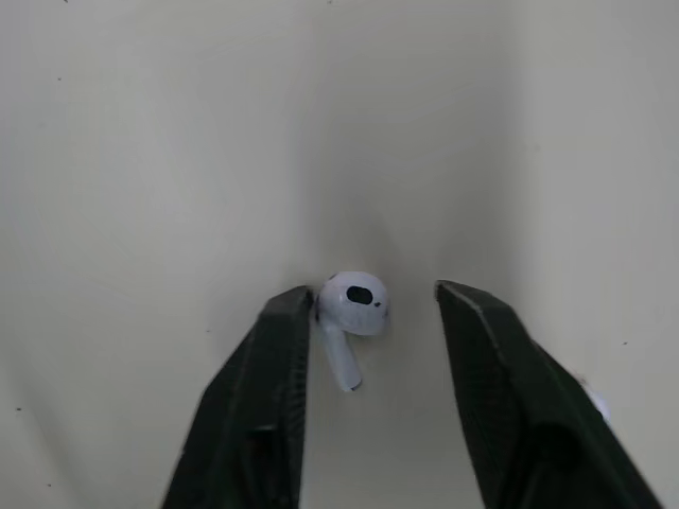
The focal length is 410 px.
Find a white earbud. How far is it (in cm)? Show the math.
Location: (352, 302)
Opposite edges: (352, 271), (352, 389)
Apparent size = 389 - 271 = 118 px
True size ≈ 3.0 cm
Distance from the camera = focal length * true size / apparent size = 410 * 3.0 / 118 = 10.4 cm
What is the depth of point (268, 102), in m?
0.092
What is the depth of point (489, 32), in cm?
9.3
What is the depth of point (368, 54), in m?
0.091
